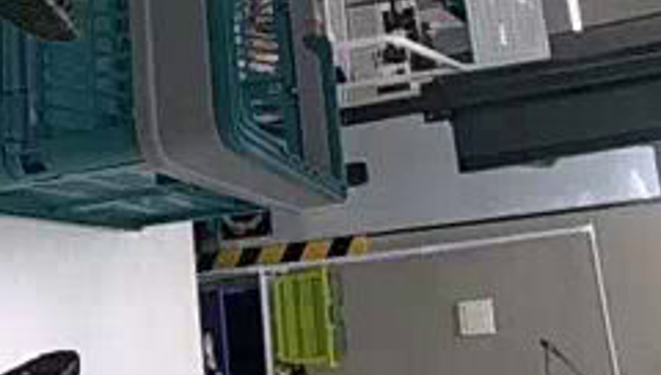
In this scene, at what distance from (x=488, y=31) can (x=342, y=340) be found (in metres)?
1.202

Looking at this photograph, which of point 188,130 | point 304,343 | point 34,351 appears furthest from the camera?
point 304,343

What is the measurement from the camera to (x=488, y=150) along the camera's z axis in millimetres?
1641

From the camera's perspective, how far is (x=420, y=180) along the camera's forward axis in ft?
7.811

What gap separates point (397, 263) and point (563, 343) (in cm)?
65.7

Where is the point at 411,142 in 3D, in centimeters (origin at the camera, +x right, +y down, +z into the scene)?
(32.3, -18.2, 240.9)

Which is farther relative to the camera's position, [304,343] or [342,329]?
[342,329]

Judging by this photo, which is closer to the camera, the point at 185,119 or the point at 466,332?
the point at 185,119

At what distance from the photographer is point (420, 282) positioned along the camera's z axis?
90.36 inches

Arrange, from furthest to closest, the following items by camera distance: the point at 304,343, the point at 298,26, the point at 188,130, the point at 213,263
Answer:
the point at 213,263, the point at 304,343, the point at 298,26, the point at 188,130

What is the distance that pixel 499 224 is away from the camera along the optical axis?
7.511 ft

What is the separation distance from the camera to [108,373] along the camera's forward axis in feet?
1.926

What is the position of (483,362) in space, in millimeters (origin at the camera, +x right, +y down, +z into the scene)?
(560, 644, 2201)

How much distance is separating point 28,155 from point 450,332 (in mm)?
2066

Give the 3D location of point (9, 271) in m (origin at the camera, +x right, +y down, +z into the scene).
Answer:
(-0.260, 0.068, 0.477)

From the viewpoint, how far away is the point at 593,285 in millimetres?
2160

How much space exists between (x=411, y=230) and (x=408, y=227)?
0.050ft

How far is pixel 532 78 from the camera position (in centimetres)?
153.6

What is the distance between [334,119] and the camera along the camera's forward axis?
622 millimetres

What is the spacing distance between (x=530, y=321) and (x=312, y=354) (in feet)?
2.650

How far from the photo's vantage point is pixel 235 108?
12.96 inches

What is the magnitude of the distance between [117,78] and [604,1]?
5676mm

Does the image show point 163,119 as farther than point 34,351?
No
